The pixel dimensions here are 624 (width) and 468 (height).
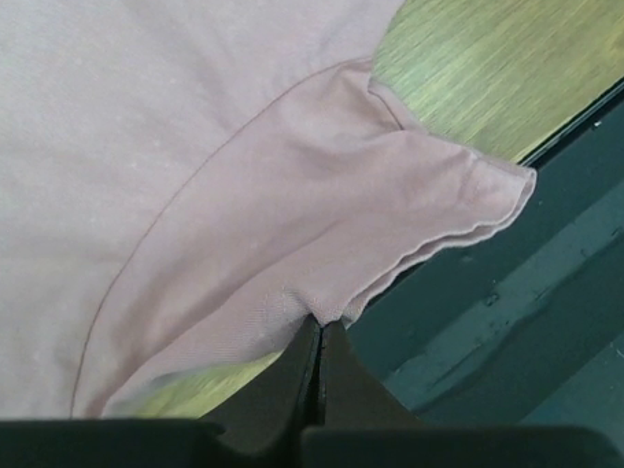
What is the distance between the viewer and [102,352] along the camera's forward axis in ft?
0.781

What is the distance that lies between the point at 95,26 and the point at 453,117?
0.160m

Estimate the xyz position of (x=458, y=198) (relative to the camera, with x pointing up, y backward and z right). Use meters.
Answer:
(0.015, -0.227, 0.063)

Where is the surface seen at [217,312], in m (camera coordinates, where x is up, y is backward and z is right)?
(-0.034, -0.231, -0.040)

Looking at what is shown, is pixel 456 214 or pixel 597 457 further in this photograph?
pixel 456 214

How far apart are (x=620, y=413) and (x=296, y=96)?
0.287m

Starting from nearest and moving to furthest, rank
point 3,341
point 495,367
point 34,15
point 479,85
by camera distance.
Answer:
point 34,15
point 3,341
point 479,85
point 495,367

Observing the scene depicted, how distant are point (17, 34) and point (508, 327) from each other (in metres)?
0.268

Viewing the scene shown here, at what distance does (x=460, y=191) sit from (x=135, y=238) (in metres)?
0.140

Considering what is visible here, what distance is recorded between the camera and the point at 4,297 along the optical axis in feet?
0.746

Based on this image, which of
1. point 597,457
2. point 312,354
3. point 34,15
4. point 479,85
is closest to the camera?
point 597,457

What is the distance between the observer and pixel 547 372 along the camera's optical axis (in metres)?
0.308

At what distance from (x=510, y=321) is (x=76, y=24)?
0.829ft

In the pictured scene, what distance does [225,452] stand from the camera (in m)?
0.040

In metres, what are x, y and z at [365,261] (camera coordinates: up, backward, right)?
(-0.010, -0.195, 0.020)

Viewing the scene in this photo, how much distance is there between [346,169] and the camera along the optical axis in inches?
9.44

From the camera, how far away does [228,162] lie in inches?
9.33

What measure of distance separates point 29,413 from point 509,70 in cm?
27.4

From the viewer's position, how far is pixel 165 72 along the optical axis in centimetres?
22.3

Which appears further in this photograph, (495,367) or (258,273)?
(495,367)

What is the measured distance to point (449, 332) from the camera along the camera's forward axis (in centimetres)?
28.6

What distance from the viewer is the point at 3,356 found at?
9.13 inches
